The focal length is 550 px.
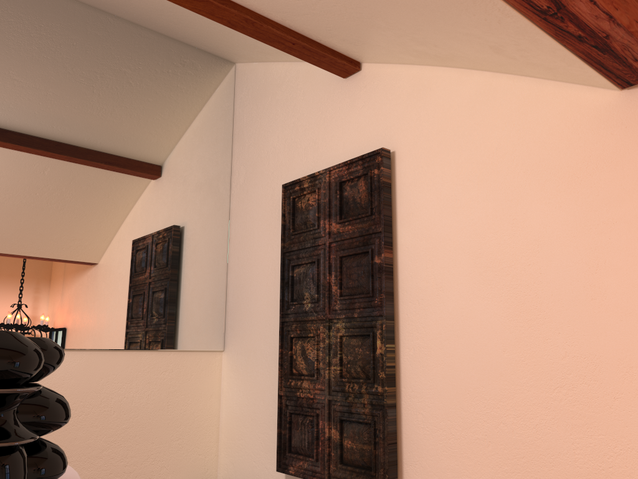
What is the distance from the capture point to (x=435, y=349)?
1.90 metres

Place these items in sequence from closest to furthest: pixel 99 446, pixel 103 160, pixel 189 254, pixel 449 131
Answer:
pixel 449 131 < pixel 99 446 < pixel 103 160 < pixel 189 254

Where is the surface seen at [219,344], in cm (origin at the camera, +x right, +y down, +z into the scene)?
(-52, 44, 290)

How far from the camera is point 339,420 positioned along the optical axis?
212 cm

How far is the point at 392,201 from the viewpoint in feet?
7.01

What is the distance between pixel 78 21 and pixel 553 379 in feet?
8.64

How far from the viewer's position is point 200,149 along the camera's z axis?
3005 millimetres

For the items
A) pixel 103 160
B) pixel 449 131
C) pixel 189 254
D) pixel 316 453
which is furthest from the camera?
pixel 189 254

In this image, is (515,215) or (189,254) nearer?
(515,215)

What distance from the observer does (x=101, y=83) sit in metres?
2.71

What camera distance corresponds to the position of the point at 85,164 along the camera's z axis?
8.47 feet

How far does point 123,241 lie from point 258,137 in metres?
0.90

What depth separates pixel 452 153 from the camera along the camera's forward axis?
77.0 inches

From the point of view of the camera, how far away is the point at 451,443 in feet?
5.94

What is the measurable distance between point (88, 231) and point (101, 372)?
0.65 m

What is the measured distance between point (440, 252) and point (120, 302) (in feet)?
5.00

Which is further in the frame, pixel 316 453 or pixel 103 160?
pixel 103 160

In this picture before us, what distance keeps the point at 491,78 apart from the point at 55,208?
1.89 m

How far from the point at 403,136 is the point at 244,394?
146 centimetres

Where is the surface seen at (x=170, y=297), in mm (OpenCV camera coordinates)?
(-741, 177, 2753)

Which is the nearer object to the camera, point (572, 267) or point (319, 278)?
point (572, 267)

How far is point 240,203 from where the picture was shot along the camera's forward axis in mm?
2996

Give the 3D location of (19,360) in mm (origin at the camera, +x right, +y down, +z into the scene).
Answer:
(-317, 104, 584)
